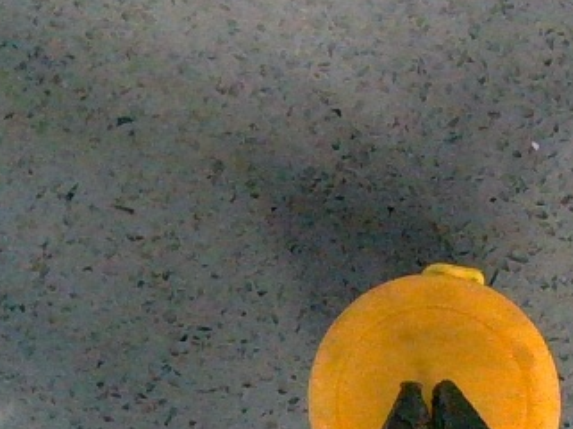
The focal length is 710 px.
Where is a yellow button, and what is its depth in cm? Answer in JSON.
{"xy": [432, 326], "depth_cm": 10.3}
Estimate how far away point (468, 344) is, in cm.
10.2
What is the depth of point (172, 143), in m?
0.18
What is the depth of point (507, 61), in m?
0.18
